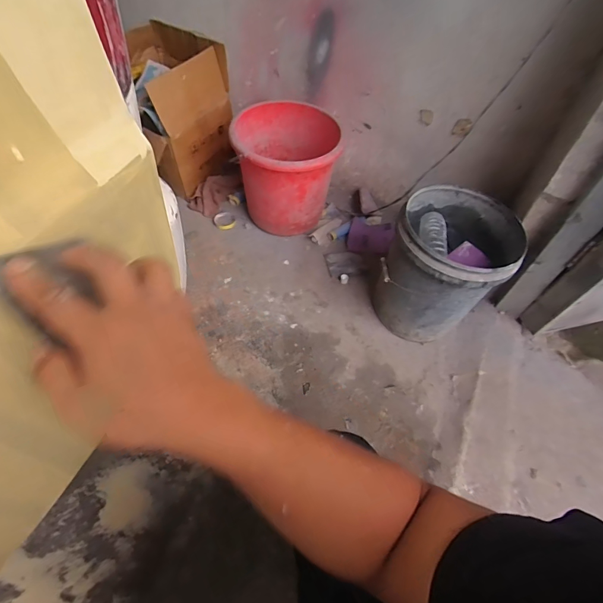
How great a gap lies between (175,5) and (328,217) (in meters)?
0.928

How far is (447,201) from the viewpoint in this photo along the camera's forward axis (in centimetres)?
106.4

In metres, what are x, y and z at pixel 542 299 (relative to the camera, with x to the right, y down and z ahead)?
(0.737, -0.007, 1.133)

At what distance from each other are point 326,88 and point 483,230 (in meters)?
0.737

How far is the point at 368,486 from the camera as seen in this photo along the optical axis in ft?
0.903

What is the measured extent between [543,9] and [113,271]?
3.597 ft

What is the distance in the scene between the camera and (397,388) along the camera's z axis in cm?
106.0

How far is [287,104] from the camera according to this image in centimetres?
127.4

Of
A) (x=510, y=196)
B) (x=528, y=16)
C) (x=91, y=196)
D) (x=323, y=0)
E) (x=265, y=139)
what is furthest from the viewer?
(x=265, y=139)

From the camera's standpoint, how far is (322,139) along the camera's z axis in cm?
131.8

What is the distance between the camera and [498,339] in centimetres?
116.0

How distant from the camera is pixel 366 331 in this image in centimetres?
115.3

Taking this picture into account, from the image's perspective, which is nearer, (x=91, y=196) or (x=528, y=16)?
(x=91, y=196)

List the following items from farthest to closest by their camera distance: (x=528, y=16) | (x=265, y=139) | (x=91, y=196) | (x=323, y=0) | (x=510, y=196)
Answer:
(x=265, y=139) → (x=510, y=196) → (x=323, y=0) → (x=528, y=16) → (x=91, y=196)

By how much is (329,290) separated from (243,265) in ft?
0.987

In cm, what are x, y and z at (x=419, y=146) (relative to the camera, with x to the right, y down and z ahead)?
(41.2, -54.0, 129.1)

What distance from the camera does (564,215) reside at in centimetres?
96.9

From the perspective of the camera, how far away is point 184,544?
793 millimetres

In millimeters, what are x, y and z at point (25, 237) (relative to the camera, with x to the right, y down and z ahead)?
(-188, -43, 251)

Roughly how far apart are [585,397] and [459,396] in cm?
46.6

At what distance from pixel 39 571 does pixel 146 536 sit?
20.0cm

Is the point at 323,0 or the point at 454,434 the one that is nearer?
the point at 454,434

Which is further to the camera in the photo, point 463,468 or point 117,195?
point 463,468
